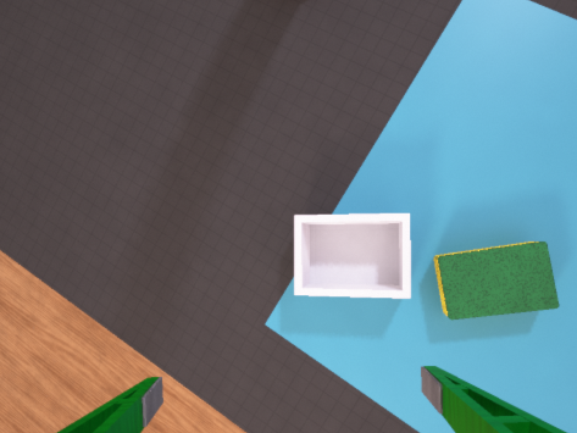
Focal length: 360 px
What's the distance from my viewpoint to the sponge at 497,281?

About 13.4 in.

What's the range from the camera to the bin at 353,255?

About 15.8 in.

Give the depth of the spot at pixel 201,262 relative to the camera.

About 17.6 in.

